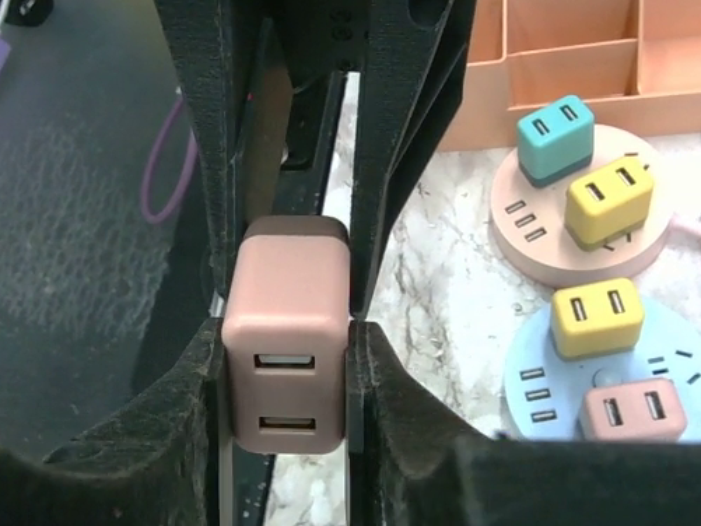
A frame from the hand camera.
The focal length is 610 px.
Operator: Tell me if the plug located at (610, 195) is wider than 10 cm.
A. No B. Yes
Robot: A
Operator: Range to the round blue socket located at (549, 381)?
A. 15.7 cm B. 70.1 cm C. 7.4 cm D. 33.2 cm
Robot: D
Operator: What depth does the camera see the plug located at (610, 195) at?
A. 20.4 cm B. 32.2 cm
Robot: B
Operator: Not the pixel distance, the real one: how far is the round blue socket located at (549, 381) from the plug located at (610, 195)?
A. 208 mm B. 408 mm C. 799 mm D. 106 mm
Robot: D
